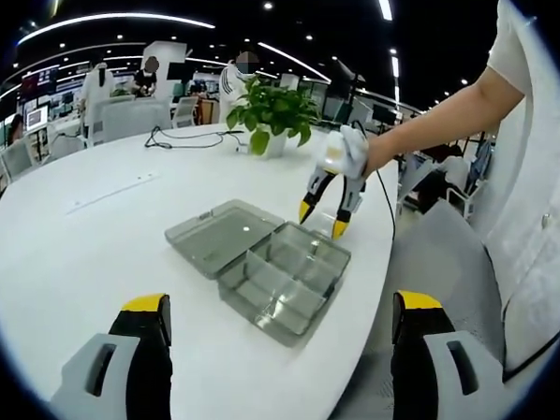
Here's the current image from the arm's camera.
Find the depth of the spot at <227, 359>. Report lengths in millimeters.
From where the picture was taken, the spot at <227, 359> is about 160 mm away.
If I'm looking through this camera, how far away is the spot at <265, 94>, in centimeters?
The camera is separated from the spot at <265, 94> by 62.9 cm.
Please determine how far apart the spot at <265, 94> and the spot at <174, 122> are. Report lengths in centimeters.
The vector from the spot at <265, 94> to the spot at <174, 122> has a length of 230.9 cm.
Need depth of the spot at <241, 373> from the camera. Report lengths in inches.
The z-distance from the camera to the spot at <241, 373> is 5.9 in.
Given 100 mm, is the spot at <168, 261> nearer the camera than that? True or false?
false
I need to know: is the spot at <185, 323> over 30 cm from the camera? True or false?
false
